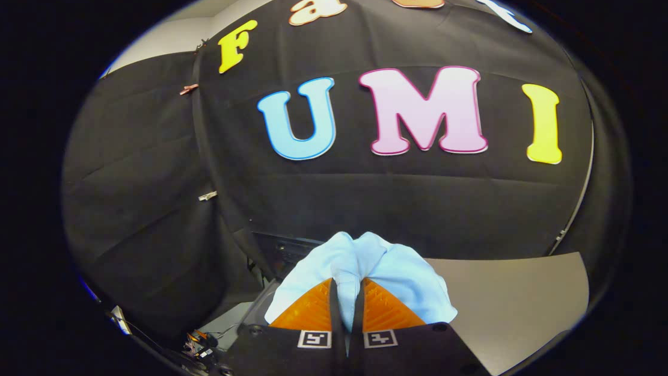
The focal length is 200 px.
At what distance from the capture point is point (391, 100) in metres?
0.51

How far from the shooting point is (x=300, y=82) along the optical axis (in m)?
0.58

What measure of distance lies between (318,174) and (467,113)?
1.775 ft

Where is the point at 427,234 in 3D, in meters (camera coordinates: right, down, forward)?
(0.328, 0.184, 0.618)

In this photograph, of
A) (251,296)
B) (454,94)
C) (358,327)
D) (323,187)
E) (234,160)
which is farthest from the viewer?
(251,296)

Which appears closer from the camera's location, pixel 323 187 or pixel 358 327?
pixel 358 327

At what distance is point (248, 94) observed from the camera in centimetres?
67.5

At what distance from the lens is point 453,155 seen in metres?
0.49

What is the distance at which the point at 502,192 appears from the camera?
45.4 cm

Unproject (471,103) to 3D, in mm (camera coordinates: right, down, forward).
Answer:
(376, -281, 403)

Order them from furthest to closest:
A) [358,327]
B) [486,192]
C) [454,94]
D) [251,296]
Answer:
[251,296] → [486,192] → [454,94] → [358,327]

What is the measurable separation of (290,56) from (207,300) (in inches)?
57.84

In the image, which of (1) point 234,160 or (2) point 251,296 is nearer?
(1) point 234,160

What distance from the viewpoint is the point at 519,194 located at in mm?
423

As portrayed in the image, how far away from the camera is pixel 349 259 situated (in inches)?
5.49

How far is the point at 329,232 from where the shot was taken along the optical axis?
78.4 cm

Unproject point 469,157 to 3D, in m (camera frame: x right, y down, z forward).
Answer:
(0.394, -0.108, 0.473)

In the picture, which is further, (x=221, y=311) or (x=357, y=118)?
(x=221, y=311)

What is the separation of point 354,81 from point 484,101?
15.42 inches

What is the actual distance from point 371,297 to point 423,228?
59.9 centimetres

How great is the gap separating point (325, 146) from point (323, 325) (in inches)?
24.59

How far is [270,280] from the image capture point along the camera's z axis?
115.7 cm

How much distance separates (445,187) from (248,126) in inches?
31.17
